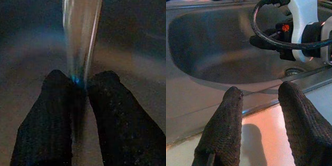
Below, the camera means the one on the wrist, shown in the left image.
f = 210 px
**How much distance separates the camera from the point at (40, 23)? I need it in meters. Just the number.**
0.304

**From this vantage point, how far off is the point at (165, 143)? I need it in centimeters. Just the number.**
6.6

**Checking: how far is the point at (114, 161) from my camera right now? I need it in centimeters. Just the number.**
6.5

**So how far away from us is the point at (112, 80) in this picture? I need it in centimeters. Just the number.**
8.9

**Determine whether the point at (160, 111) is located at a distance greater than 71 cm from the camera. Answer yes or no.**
No.

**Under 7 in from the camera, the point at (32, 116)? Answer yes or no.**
Yes.

